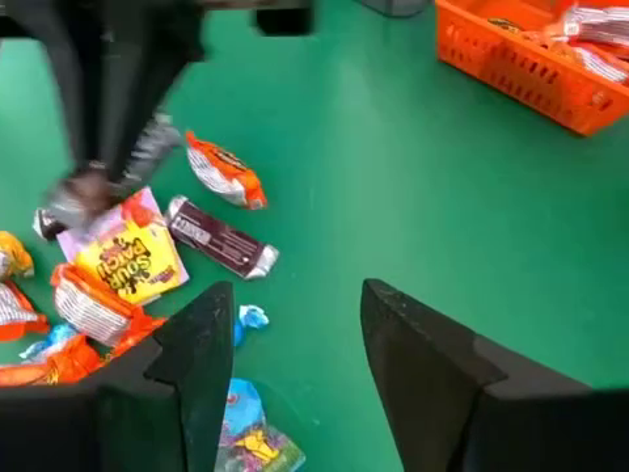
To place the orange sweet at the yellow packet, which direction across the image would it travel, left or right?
Left
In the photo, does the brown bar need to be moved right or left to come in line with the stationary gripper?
Right
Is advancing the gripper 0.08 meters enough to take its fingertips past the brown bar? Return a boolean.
False
